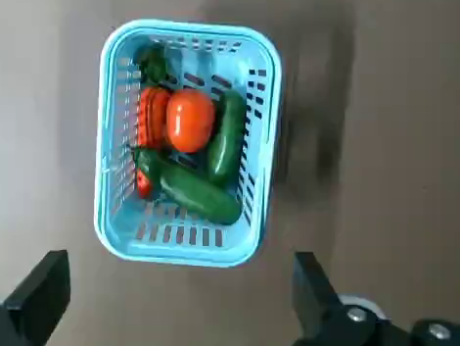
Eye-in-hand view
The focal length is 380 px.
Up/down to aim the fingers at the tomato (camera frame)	up
